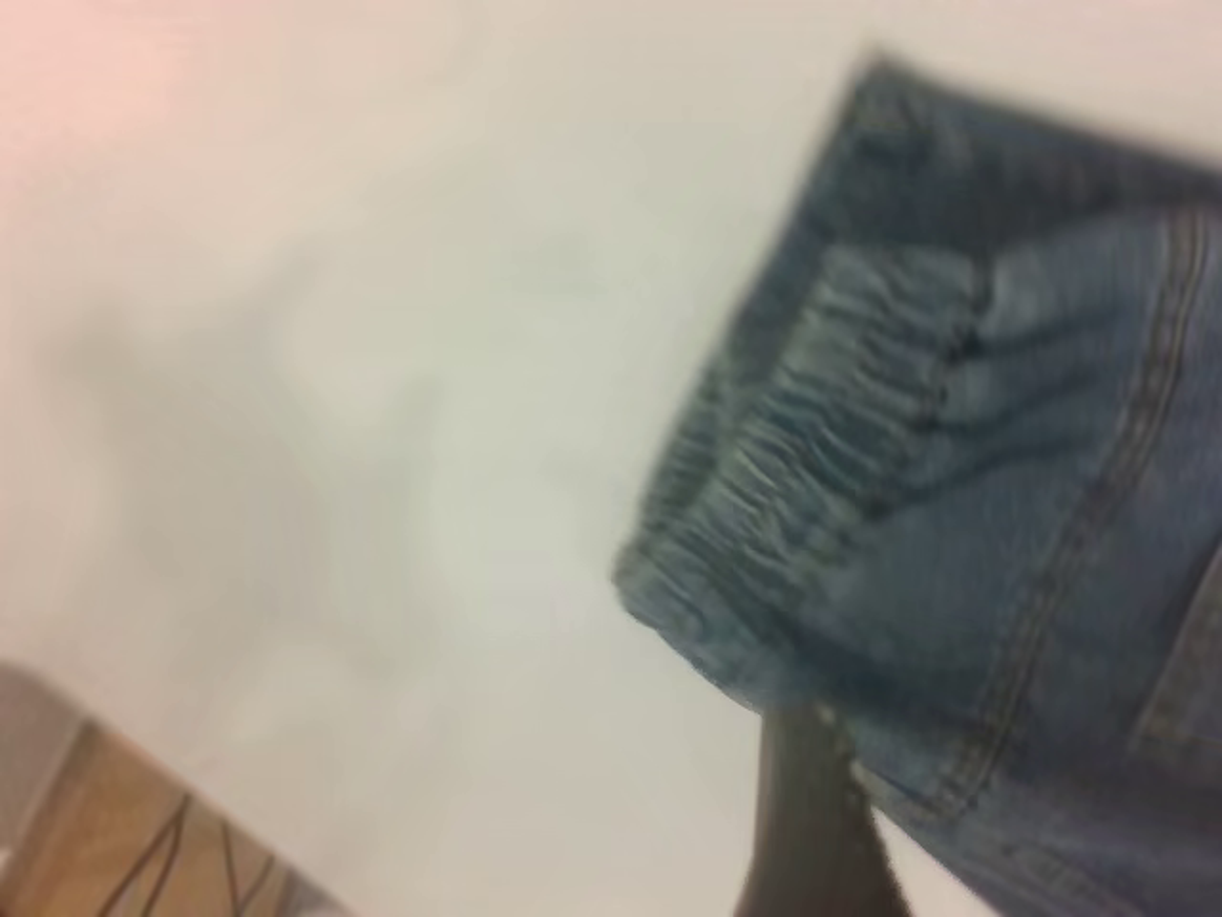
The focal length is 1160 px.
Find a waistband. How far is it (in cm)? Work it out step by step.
Location: (821, 480)
Endpoints: (669, 638), (1049, 124)
Apparent size = sqrt((1049 - 669)**2 + (638 - 124)**2) = 639 px
True size ~ 20.2 cm
Distance = focal length * true size / apparent size = 1160 * 20.2 / 639 = 36.7 cm
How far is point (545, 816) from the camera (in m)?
0.414
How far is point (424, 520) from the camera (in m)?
0.420
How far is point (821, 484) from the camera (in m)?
0.373
